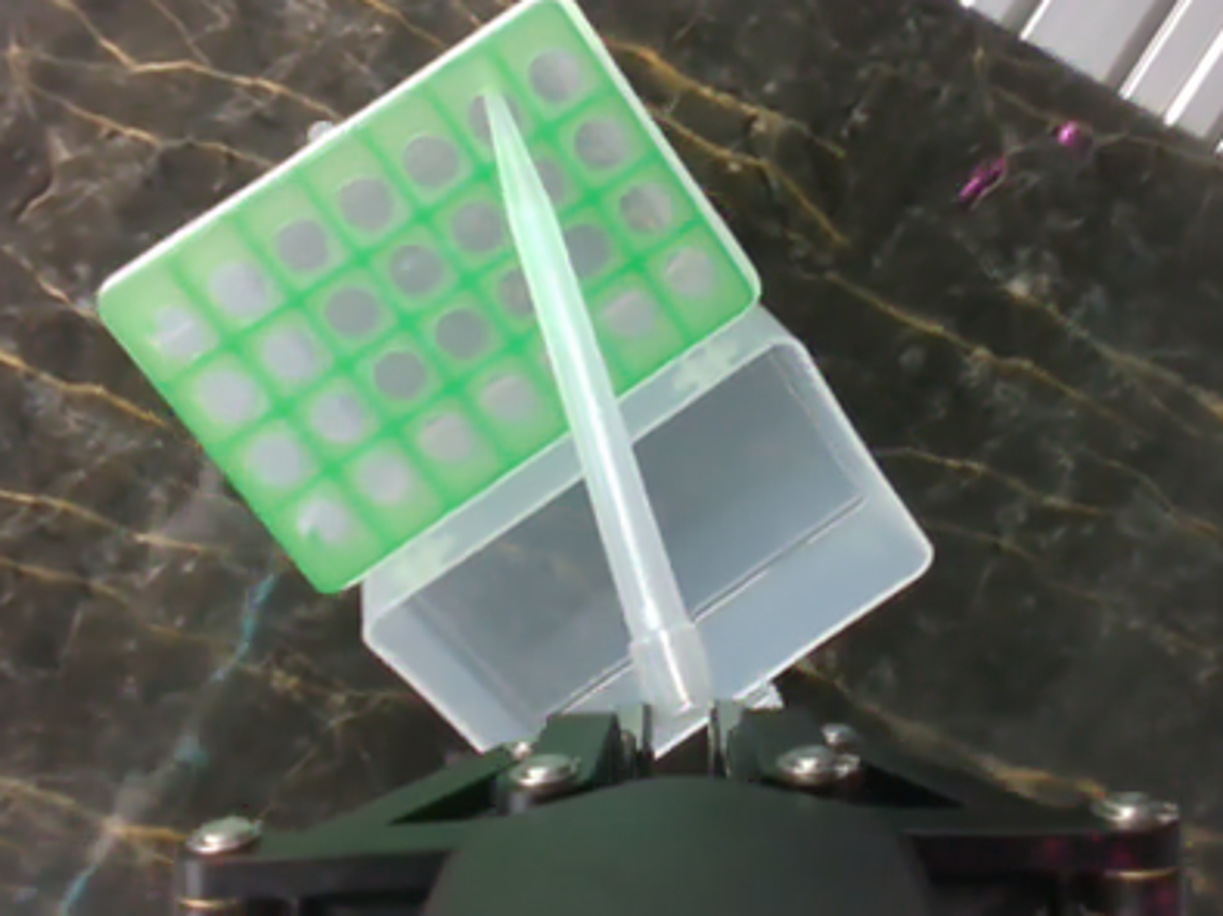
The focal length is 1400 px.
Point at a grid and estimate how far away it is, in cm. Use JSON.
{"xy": [318, 321], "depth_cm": 31.0}
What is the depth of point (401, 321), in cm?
31.3
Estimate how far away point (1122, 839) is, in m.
0.121
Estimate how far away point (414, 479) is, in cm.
31.8
